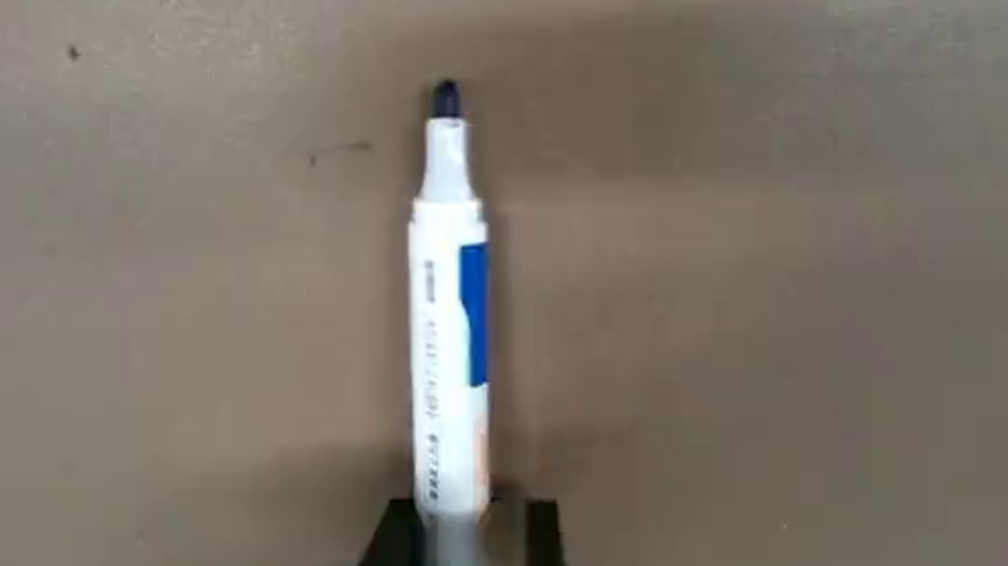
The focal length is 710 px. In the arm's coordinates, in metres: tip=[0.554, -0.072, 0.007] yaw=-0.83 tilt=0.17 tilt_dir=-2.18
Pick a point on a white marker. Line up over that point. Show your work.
White marker: at (449, 393)
Spot straight below the gripper: (474, 537)
Error right in the image: about -0.003 m
Error up in the image: about 0.040 m
Image right, in the arm's axes = (cos(yaw), sin(yaw)) = (cos(-0.83), sin(-0.83)) = (0.675, -0.738)
Image up, in the arm's axes = (-sin(yaw), cos(yaw)) = (0.738, 0.675)
Move = error right * image right + error up * image up = -0.003 * (0.675, -0.738) + 0.040 * (0.738, 0.675) = (0.027, 0.029) m
Target = tip + move = (0.554, -0.072) + (0.027, 0.029) = (0.581, -0.043) m
Distance to move = sqrt(0.027^2 + 0.029^2) = 0.040 m
Lined up before moving (within 0.02 m)? 0.040 >= 0.02, so no
